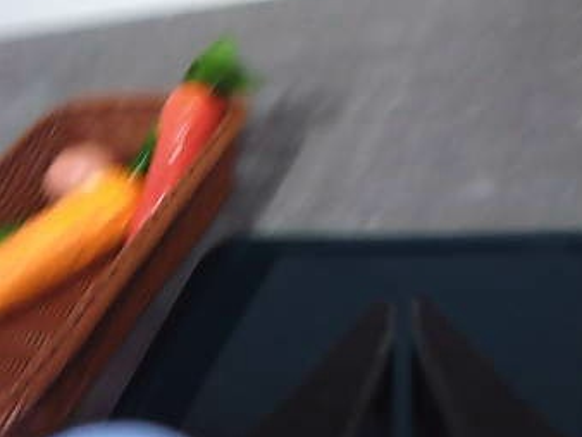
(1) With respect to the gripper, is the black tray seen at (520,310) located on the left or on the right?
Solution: right
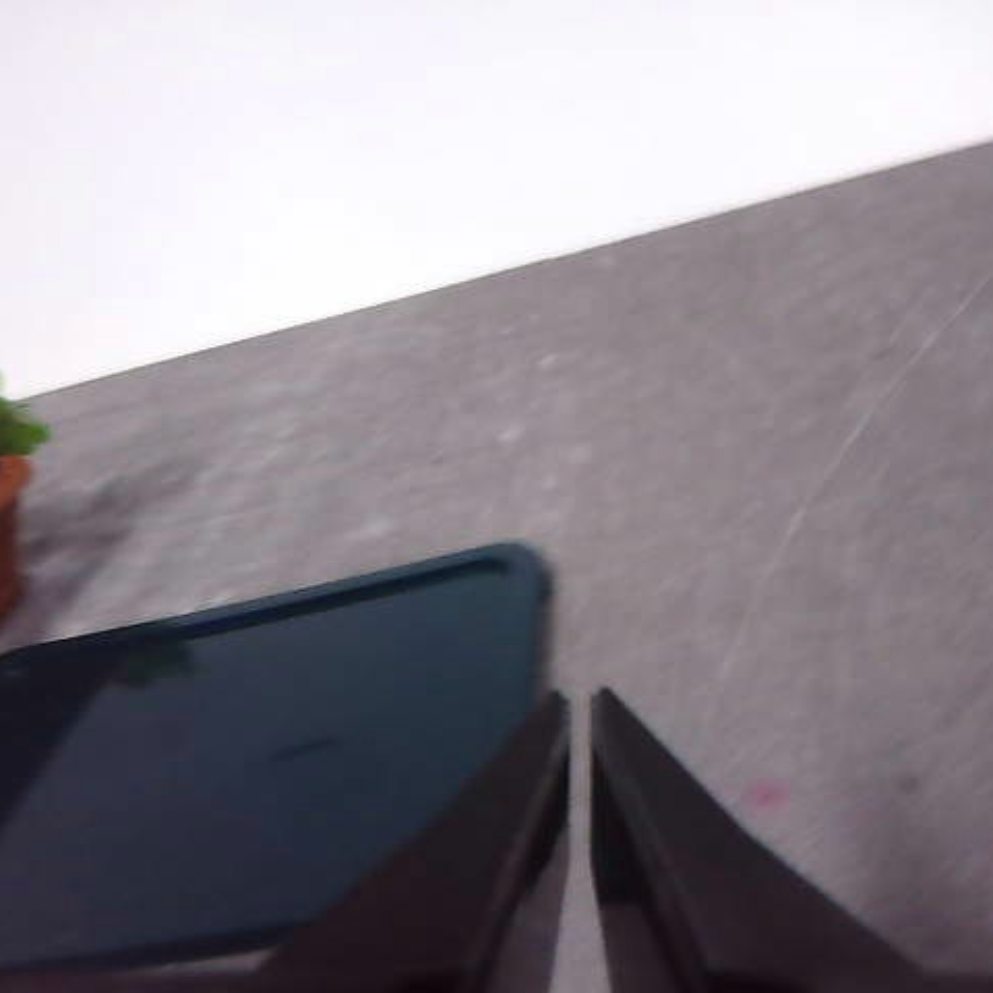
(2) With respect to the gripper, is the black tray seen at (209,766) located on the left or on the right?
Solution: left
